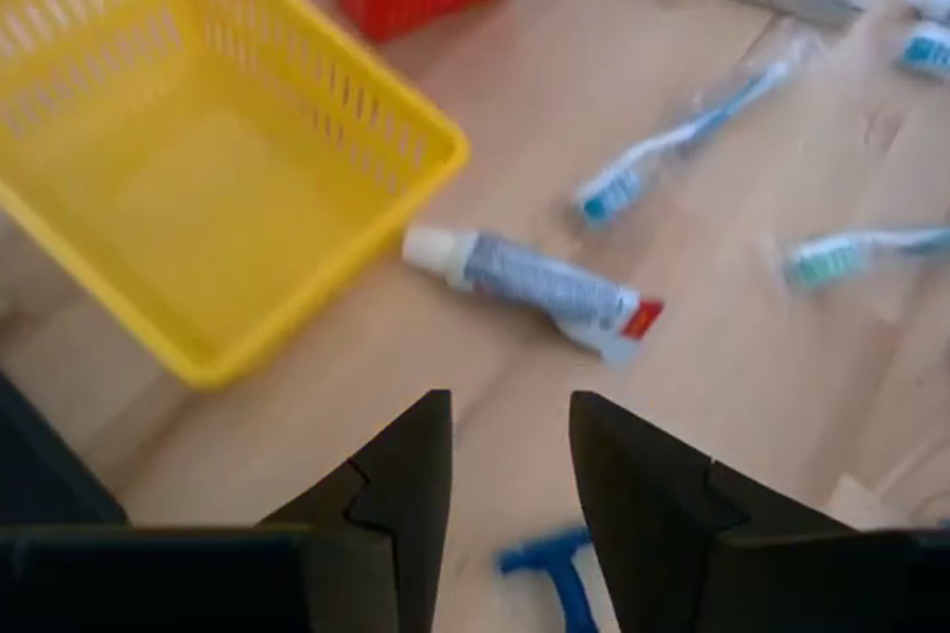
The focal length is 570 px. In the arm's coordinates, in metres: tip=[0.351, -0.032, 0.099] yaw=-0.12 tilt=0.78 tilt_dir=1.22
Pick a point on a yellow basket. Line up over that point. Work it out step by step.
Yellow basket: at (197, 141)
Spot straight below the gripper: (426, 489)
Offset right in the picture ~ -0.098 m
Offset up in the picture ~ 0.132 m
Picture right, in the arm's axes = (cos(yaw), sin(yaw)) = (cos(-0.12), sin(-0.12)) = (0.993, -0.120)
Picture up, in the arm's axes = (-sin(yaw), cos(yaw)) = (0.120, 0.993)
Move = offset right * picture right + offset up * picture up = -0.098 * (0.993, -0.120) + 0.132 * (0.120, 0.993) = (-0.081, 0.143) m
Goal = tip + move = (0.351, -0.032) + (-0.081, 0.143) = (0.270, 0.111) m
Length of the move = sqrt((-0.081)**2 + 0.143**2) = 0.164 m
Already lined up (within 0.02 m)? 0.164 >= 0.02, so no
